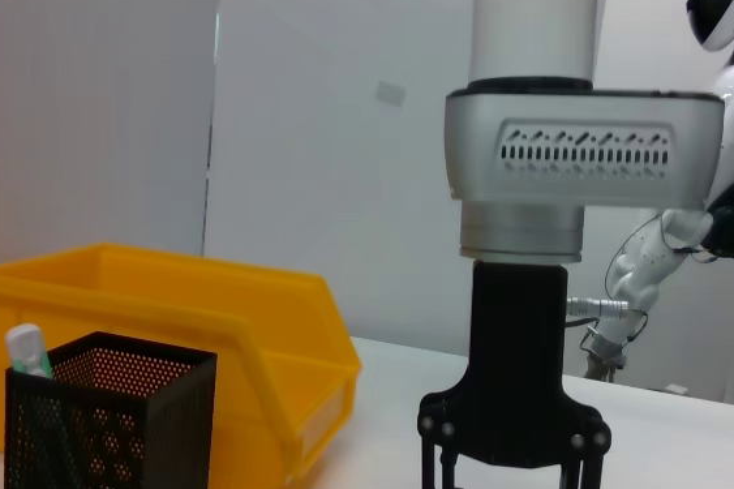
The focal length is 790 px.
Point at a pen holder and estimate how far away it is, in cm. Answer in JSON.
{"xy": [107, 438], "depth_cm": 34.8}
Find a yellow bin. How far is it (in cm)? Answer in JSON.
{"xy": [273, 324], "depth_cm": 57.4}
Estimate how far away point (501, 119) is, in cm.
30.3
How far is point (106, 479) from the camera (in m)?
0.352
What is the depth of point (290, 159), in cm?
88.3
